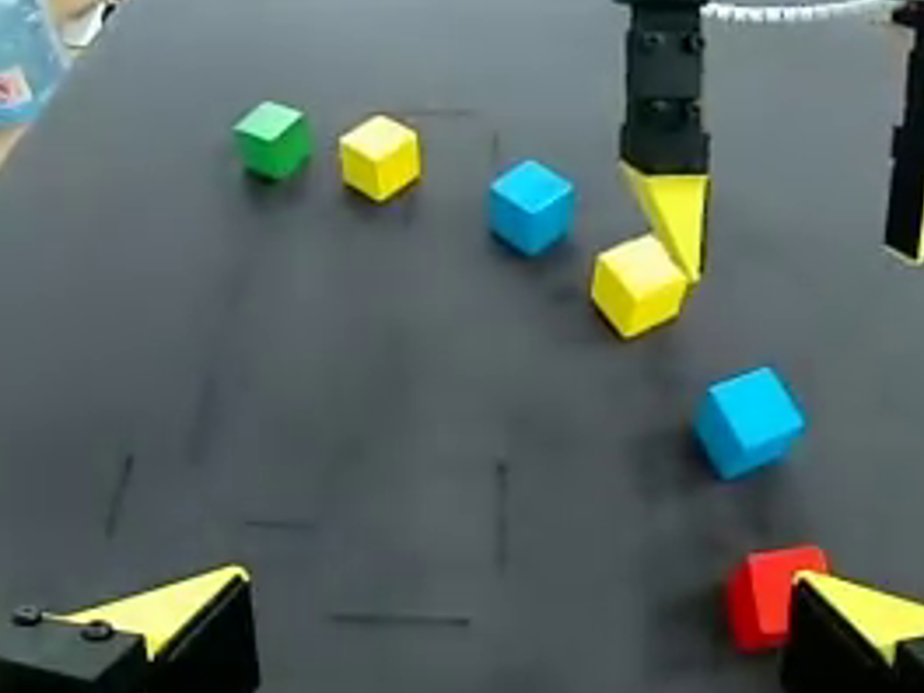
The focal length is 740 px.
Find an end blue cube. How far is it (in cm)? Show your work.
Position in the image: (533, 208)
Endpoints: (500, 238), (562, 176)
Size in the image = √((562 − 500)² + (238 − 176)²) = 88 px
Real size ≈ 4.3 cm
Depth = focal length × real size ÷ size in the image = 740 × 4.3 ÷ 88 = 36.2 cm
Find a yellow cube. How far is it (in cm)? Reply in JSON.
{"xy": [379, 148], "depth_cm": 37.6}
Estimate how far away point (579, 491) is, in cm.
29.2
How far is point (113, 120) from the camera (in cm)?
44.2
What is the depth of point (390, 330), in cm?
33.9
